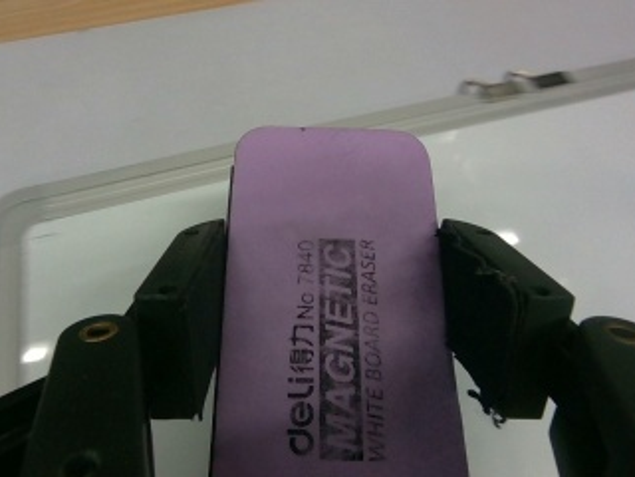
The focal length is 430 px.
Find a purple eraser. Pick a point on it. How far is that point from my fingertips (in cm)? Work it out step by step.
Where the fingertips would meet: at (328, 267), depth ≈ 11.4 cm
Purple eraser: at (336, 402), depth ≈ 7.7 cm
Ahead = object depth − fingertip depth = 7.7 − 11.4 = -3.7 cm
Right of the fingertips ≈ -0.2 cm
Down from the fingertips ≈ 2.2 cm
Distance = √(ahead² + right² + down²) = √((-3.7)² + (-0.2)² + 2.2²) = 4.3 cm
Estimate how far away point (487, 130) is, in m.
0.19
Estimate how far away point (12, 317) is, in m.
0.15
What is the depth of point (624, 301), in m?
0.15
